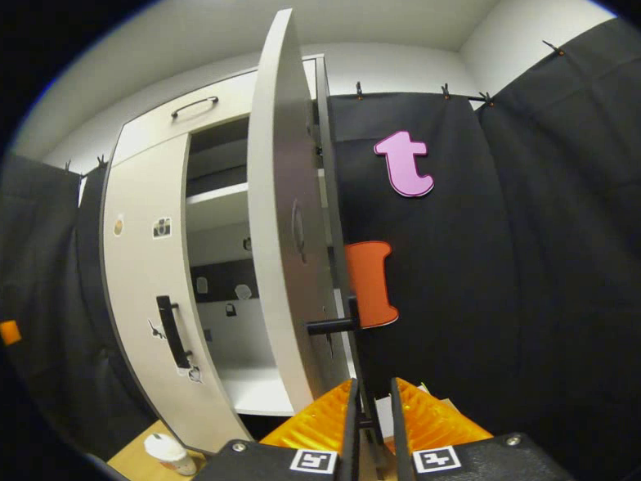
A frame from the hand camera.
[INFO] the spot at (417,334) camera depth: 34 cm
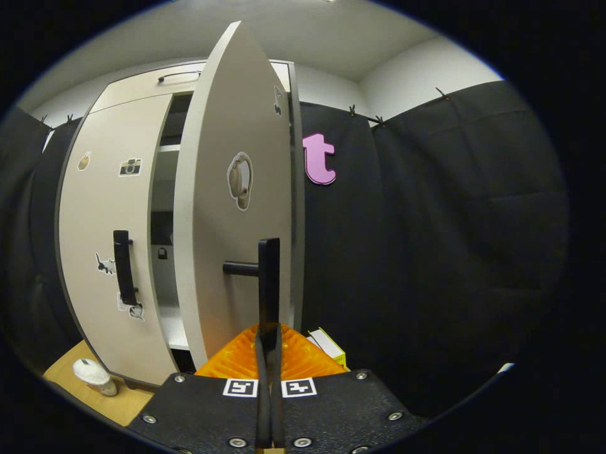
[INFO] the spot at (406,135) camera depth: 38 cm
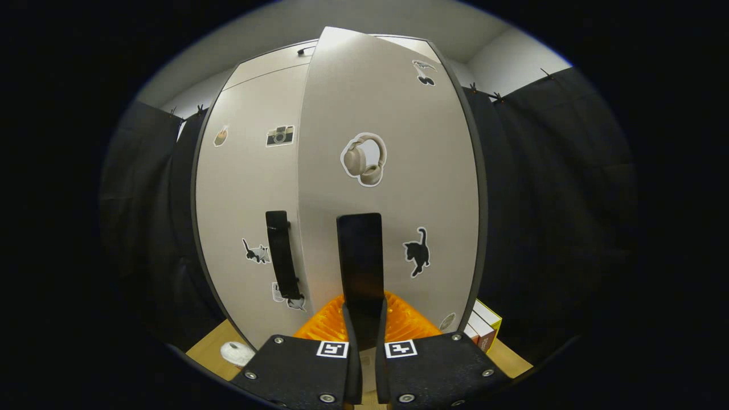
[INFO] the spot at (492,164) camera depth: 32 cm
